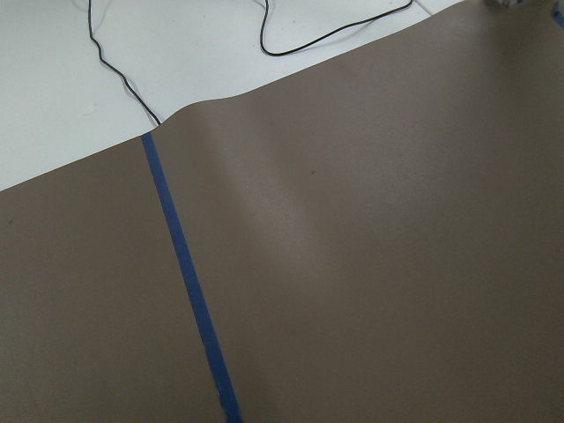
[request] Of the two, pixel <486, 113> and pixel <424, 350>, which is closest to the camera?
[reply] Pixel <424, 350>
